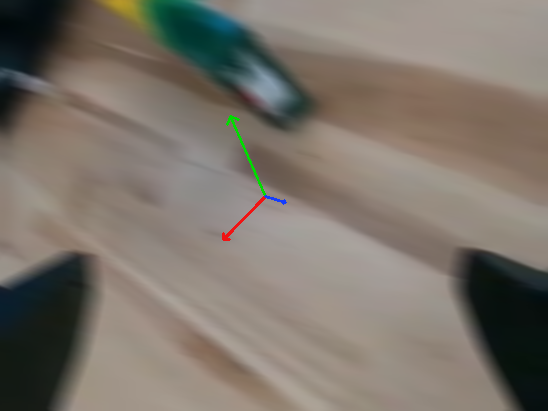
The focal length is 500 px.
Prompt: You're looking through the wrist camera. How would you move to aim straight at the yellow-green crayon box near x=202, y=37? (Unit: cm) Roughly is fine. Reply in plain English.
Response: The horizontal and vertical correction to target the yellow-green crayon box near x=202, y=37 is 3 cm to the left and 4 cm up.

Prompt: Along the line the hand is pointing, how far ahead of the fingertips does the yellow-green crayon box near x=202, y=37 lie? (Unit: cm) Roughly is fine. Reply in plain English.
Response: In the gripper's forward direction, the gap from the tips to the yellow-green crayon box near x=202, y=37 measures 13 cm.

